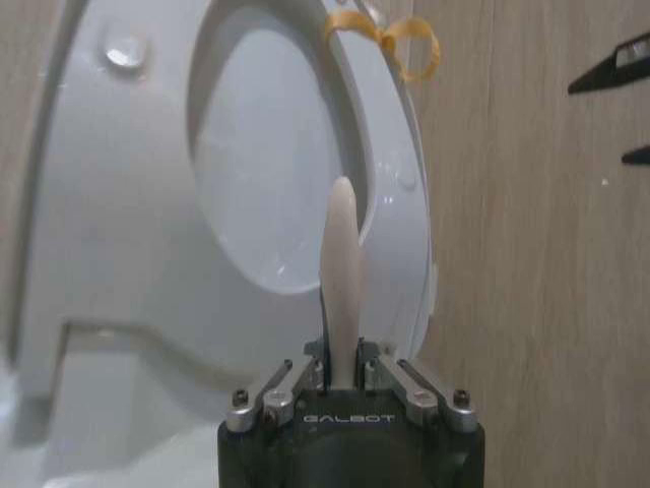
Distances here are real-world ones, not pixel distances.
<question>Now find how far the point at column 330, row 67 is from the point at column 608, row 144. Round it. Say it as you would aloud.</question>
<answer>forty-four centimetres</answer>
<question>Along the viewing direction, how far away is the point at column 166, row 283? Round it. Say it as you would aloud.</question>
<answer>twenty-six centimetres</answer>
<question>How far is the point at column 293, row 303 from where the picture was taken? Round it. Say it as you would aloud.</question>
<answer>thirty-one centimetres</answer>
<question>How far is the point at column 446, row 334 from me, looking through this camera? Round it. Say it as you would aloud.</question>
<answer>sixty-nine centimetres</answer>
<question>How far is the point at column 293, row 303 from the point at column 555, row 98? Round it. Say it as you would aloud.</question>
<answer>fifty-seven centimetres</answer>
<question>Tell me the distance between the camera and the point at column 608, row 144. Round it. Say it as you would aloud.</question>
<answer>fifty-one centimetres</answer>
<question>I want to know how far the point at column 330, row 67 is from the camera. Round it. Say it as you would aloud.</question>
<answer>forty-three centimetres</answer>
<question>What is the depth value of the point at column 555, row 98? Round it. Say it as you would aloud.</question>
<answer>fifty-nine centimetres</answer>
